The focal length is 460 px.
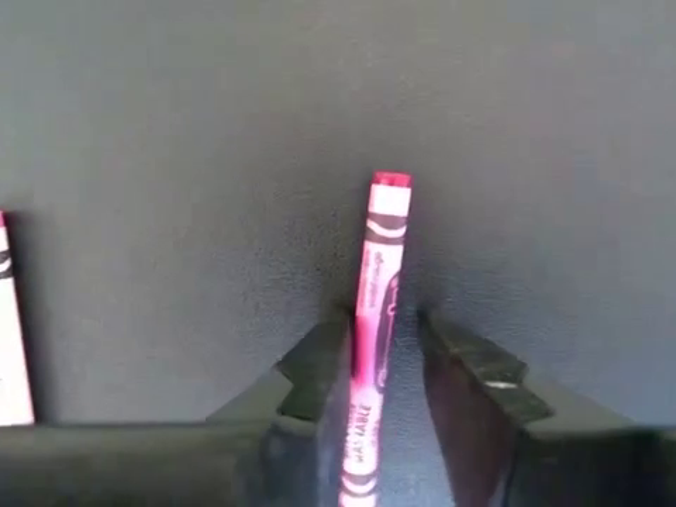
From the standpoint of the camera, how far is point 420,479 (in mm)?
109

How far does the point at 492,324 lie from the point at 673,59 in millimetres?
67

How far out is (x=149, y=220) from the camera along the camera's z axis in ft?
0.335

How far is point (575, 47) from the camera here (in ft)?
0.307

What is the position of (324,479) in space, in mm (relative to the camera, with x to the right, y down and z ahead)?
(-2, 33, 67)

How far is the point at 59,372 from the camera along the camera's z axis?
0.108m

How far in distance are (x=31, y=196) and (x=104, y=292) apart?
0.086 feet

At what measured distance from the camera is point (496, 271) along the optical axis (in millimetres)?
101

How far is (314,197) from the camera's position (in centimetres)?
10.0

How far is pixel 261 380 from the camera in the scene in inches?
2.74

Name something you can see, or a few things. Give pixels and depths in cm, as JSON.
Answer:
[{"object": "magenta crayon", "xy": [378, 317], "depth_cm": 9.2}]

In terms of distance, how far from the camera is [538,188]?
0.098 metres

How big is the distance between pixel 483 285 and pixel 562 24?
0.186 ft

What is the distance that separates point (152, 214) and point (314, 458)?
0.220 feet

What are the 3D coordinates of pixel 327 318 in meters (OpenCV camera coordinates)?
(-0.002, 0.014, 0.098)
